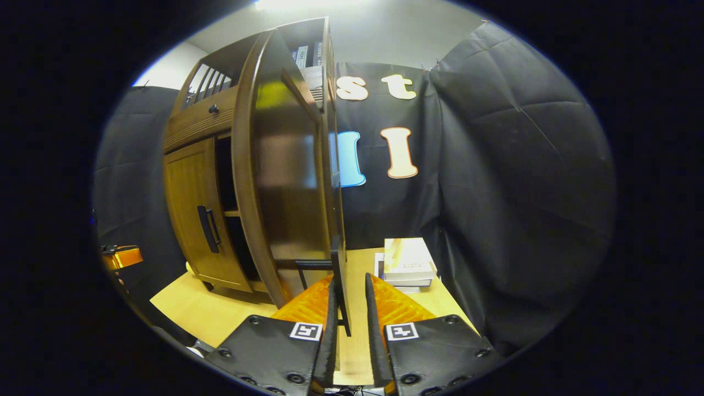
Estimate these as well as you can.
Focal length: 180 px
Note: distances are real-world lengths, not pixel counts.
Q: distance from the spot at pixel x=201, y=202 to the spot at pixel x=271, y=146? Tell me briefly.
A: Roughly 0.388 metres.
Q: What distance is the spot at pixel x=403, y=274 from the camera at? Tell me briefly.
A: About 0.509 metres.
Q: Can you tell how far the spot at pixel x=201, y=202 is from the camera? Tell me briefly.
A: Close to 0.338 metres.
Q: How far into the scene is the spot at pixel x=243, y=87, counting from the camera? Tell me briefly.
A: About 0.087 metres.
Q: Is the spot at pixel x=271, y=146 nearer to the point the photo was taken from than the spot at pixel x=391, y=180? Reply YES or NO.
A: YES
